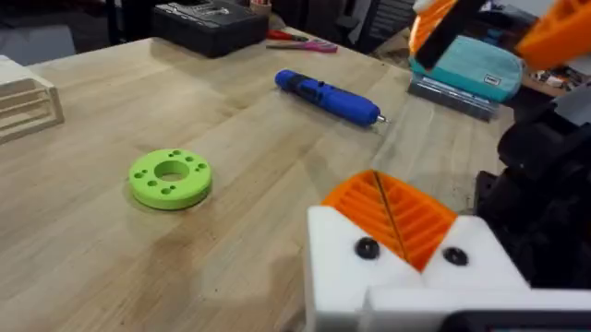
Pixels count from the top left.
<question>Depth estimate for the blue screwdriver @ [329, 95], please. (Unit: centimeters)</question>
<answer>59.4 centimeters.</answer>
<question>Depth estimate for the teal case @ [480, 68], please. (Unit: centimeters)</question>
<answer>73.9 centimeters.</answer>
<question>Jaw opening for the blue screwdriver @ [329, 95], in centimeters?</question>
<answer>4.6 centimeters.</answer>
